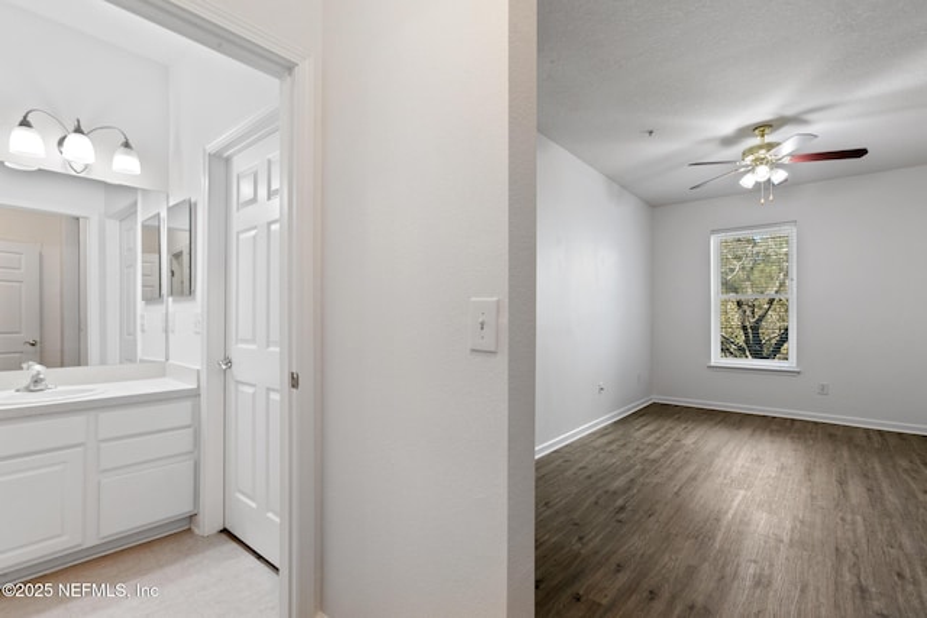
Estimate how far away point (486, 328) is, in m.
1.045
